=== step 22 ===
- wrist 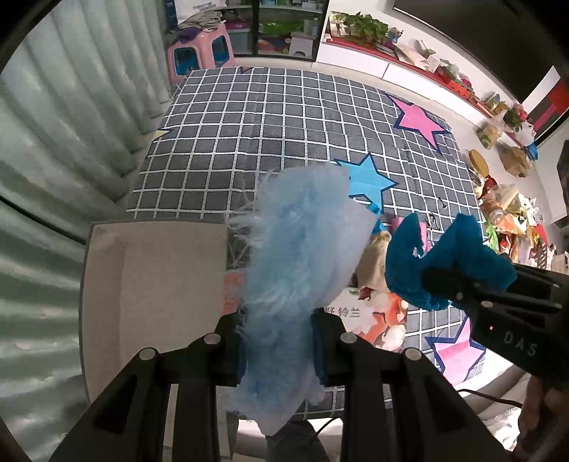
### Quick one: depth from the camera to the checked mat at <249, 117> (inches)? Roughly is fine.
around 16 inches

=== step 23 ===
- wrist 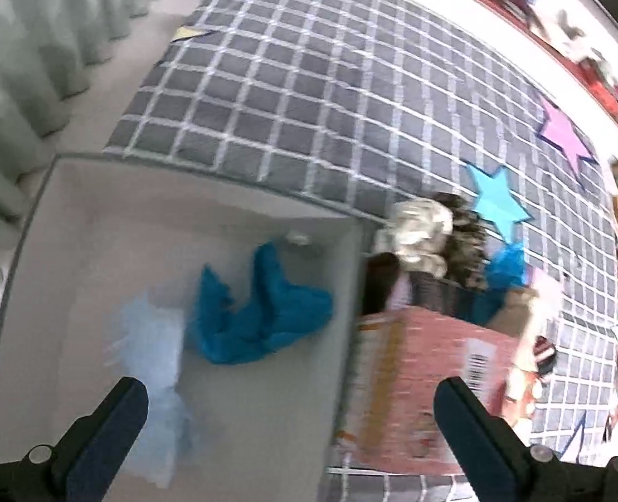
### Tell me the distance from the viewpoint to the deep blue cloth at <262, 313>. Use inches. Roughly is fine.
around 10 inches

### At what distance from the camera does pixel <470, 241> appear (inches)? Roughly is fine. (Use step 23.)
around 12 inches

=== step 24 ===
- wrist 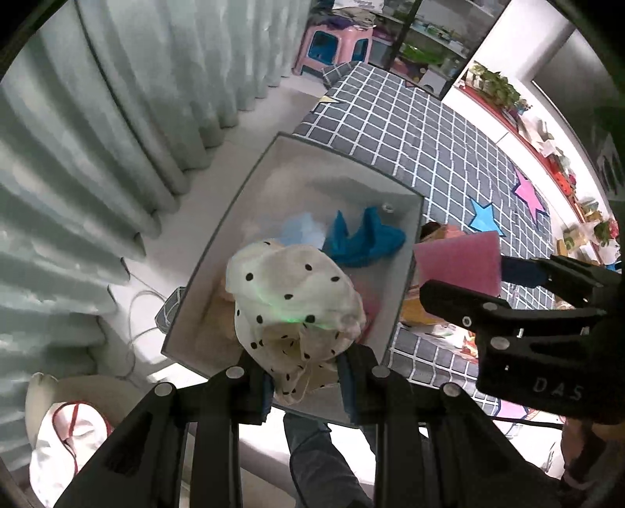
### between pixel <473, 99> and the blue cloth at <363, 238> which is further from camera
pixel <473, 99>

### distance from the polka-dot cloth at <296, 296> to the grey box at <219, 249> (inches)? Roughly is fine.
around 7 inches

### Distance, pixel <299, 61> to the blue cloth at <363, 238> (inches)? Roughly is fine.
around 59 inches

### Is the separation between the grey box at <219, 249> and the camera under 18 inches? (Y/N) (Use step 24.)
Y

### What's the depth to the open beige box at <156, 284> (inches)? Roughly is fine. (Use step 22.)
around 12 inches

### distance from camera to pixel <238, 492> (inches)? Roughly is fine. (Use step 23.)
around 9 inches

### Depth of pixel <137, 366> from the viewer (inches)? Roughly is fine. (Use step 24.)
around 29 inches

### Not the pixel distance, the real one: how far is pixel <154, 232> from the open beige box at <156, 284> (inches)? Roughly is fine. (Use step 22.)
around 3 inches

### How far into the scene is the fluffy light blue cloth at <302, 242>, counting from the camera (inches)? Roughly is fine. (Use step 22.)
around 4 inches

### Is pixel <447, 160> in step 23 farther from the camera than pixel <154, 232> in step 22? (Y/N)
Y

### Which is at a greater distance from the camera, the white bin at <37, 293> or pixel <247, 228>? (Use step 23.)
pixel <247, 228>

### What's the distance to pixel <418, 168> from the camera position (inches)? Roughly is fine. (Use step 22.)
around 16 inches

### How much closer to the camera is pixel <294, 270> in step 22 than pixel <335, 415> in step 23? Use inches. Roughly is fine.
3 inches

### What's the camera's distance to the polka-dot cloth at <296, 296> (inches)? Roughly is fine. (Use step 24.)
around 3 inches

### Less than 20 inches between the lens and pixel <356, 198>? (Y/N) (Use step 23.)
Y

